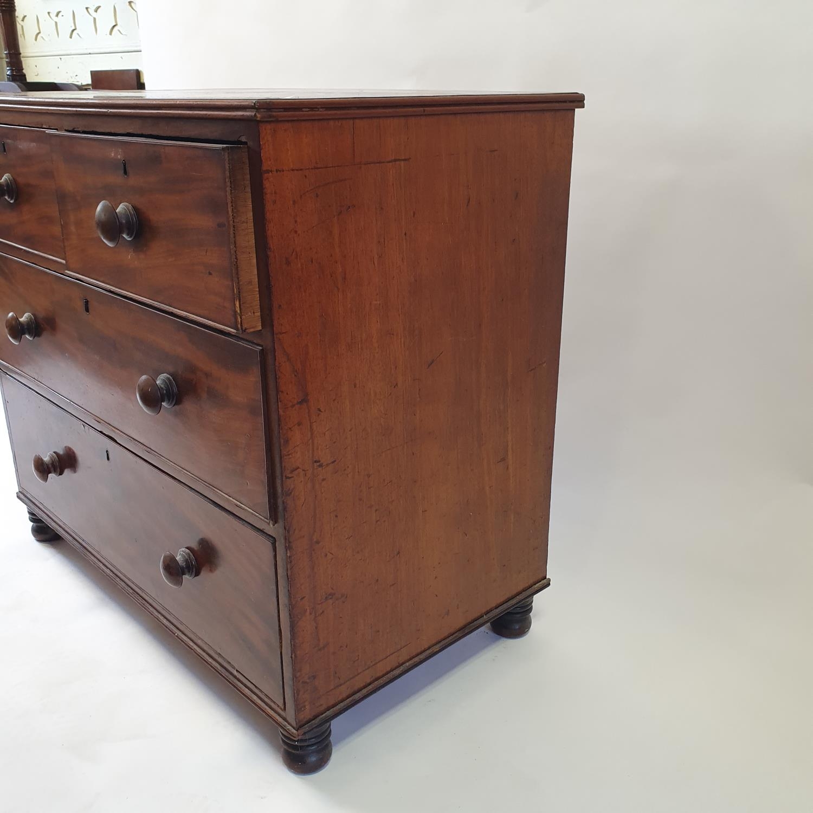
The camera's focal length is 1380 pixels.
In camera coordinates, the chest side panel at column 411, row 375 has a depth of 1.95 metres.
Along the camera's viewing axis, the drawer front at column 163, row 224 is 1.82 metres out.
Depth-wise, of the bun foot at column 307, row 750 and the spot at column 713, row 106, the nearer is the bun foot at column 307, row 750.
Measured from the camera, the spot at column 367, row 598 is 2.00 metres away.
